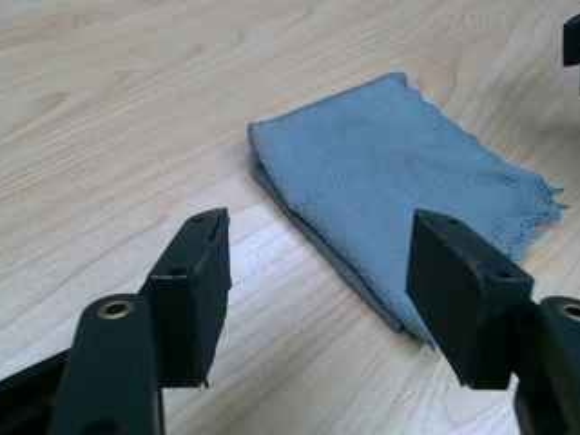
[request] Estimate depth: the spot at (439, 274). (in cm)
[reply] around 8.5 centimetres
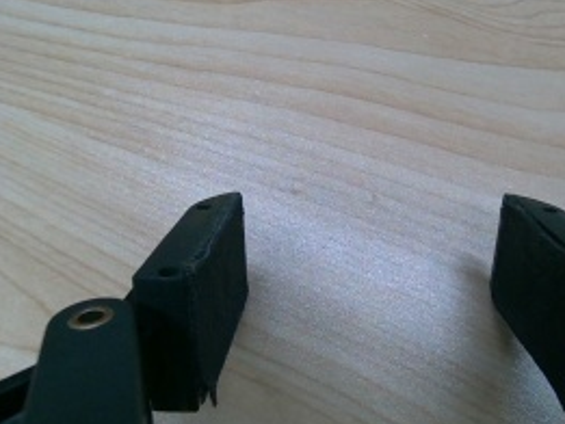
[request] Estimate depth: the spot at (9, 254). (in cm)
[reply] around 11.8 centimetres
